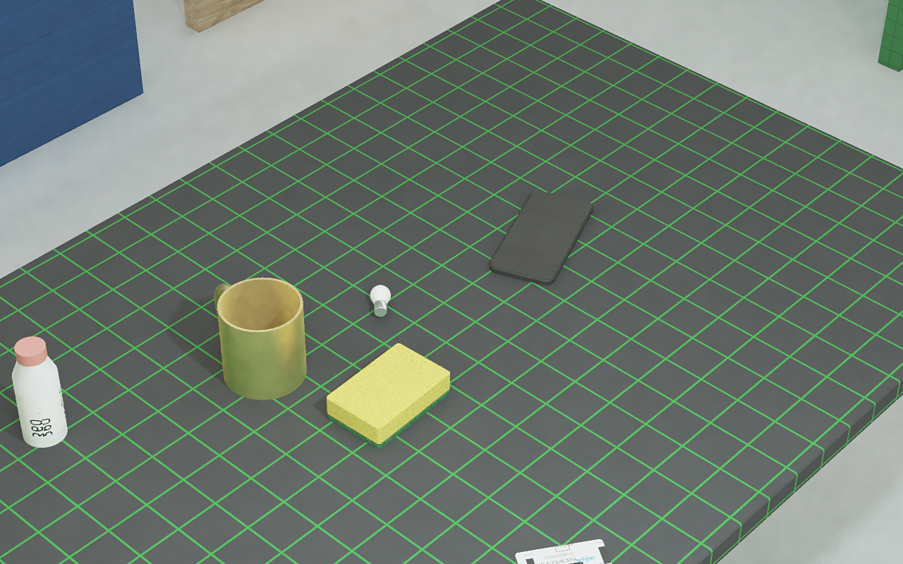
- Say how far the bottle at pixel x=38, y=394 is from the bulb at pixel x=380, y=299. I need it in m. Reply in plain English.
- Between the bottle at pixel x=38, y=394 and the bulb at pixel x=380, y=299, the distance is 0.40 m.
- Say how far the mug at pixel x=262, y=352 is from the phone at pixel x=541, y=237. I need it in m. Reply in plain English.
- The real-world distance between the mug at pixel x=262, y=352 and the phone at pixel x=541, y=237 is approximately 0.40 m.
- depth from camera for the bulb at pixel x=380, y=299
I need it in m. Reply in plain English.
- The z-distance from the camera to the bulb at pixel x=380, y=299 is 2.03 m.
